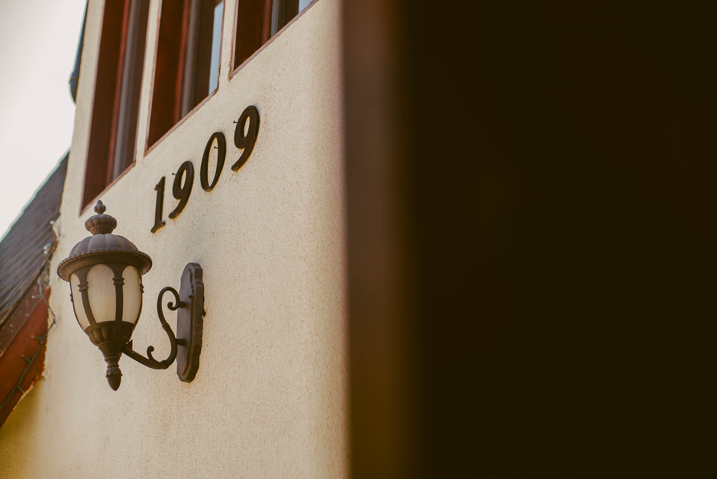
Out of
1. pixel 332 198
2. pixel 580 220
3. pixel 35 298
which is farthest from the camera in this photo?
pixel 35 298

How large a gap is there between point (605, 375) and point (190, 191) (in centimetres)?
201

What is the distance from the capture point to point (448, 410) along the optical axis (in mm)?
2045

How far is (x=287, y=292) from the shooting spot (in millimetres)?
2320

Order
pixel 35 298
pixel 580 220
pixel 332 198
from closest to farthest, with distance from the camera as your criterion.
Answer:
pixel 332 198 < pixel 580 220 < pixel 35 298

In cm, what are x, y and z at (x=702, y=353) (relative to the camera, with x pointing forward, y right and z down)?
(280, 147, 48)

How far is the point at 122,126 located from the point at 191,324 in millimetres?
2433

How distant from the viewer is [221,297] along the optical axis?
9.05 feet

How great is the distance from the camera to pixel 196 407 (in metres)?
2.71

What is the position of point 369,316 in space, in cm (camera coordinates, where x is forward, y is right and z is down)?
(204, 3, 24)

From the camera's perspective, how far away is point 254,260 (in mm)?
2582

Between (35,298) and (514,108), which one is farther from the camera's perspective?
(35,298)

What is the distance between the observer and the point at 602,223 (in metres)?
2.68

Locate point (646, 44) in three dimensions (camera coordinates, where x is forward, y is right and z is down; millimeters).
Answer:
(3070, 1339, -910)

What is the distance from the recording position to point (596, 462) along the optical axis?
93.7 inches

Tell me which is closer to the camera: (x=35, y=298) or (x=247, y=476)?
(x=247, y=476)

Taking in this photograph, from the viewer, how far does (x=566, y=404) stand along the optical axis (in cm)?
236

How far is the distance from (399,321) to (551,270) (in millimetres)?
743

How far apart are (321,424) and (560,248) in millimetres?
1161

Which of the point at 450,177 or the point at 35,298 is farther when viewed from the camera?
the point at 35,298

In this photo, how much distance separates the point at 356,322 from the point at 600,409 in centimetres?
106

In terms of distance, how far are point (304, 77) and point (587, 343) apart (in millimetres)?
1476

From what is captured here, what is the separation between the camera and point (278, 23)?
3127 millimetres
